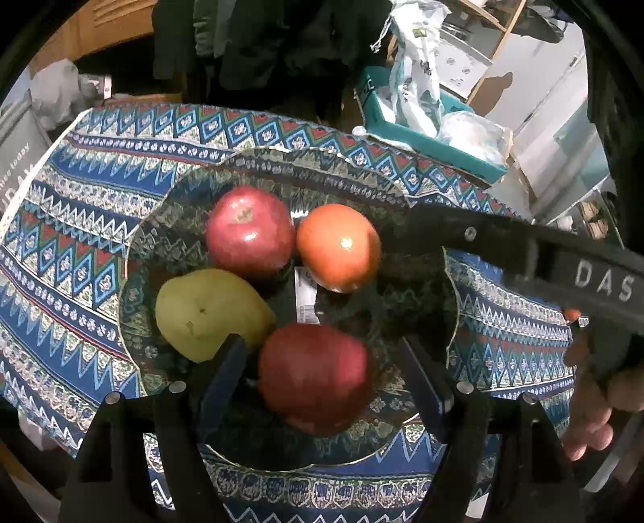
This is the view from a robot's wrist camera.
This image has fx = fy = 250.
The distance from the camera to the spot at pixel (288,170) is 23.6 centimeters.
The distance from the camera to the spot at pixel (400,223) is 20.8 centimeters.
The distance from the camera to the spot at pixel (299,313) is 19.6 centimeters.
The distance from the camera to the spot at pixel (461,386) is 7.1 centimeters.
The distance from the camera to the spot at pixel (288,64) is 39.9 centimeters.
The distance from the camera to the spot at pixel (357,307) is 20.5 centimeters.
